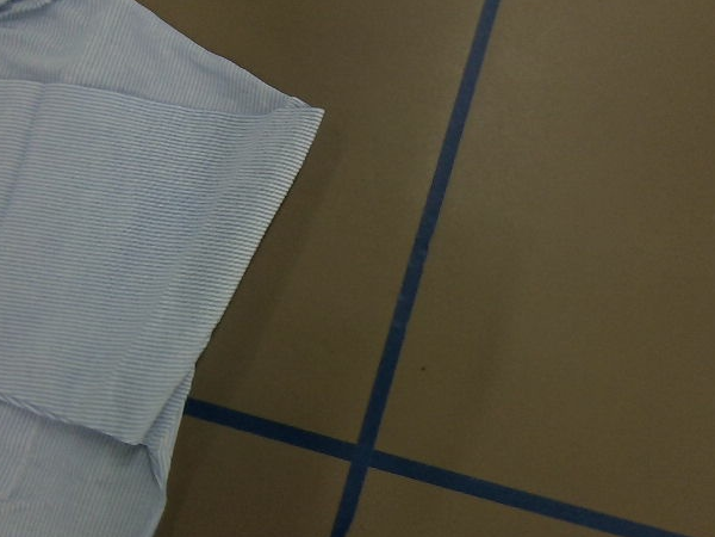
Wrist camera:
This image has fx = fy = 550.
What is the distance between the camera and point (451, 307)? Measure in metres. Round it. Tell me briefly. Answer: Depth: 0.33 m.
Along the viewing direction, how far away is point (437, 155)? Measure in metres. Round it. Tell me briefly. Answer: 0.35 m.
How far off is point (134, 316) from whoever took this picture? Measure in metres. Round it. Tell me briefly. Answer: Roughly 0.32 m.
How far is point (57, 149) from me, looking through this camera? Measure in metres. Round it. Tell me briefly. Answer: I'd say 0.34 m.
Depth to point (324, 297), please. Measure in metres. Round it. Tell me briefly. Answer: Point (324, 297) sits about 0.33 m away.
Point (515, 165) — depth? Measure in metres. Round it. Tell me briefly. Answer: 0.35 m from the camera.
